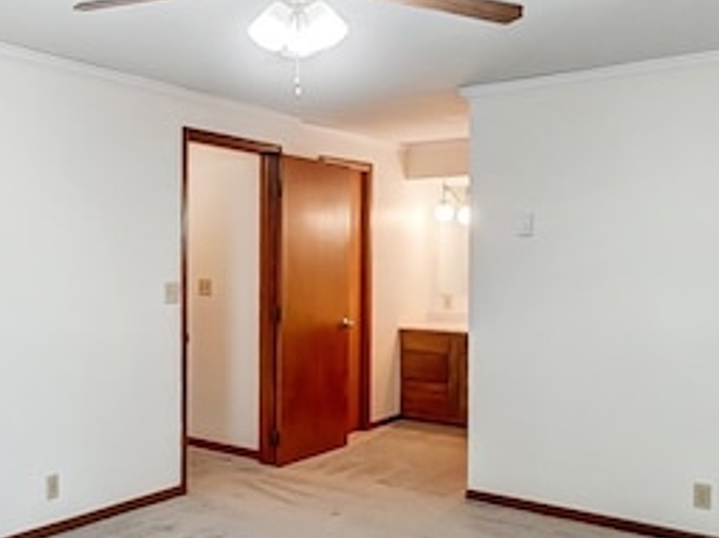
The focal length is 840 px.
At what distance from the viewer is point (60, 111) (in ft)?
12.7

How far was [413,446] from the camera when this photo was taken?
19.9 feet

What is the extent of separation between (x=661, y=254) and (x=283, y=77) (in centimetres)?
200

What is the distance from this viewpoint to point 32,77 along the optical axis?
3.71 metres

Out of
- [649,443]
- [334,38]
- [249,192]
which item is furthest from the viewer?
[249,192]

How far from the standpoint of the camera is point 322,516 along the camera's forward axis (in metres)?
4.29

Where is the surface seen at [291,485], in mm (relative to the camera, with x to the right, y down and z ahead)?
(-421, 1278, 4865)

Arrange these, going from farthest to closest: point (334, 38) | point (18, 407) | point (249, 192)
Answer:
1. point (249, 192)
2. point (18, 407)
3. point (334, 38)

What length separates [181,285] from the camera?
15.2ft

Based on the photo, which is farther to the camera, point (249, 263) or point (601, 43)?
point (249, 263)

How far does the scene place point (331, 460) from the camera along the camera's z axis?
551cm

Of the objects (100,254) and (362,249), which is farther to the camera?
(362,249)

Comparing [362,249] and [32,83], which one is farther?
[362,249]

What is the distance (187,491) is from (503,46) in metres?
2.85

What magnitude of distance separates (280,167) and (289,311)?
0.91 metres

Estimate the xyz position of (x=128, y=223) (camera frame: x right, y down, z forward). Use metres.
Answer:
(-1.22, -0.23, 4.25)

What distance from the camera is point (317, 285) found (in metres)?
5.66

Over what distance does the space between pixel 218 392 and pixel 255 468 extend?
686 millimetres

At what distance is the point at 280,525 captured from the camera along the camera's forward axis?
4118 mm

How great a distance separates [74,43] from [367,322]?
351 centimetres

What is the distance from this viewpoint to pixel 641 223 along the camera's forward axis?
14.4ft

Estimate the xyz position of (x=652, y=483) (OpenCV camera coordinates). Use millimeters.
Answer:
(1375, 1053, 4350)

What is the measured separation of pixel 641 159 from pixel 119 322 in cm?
269
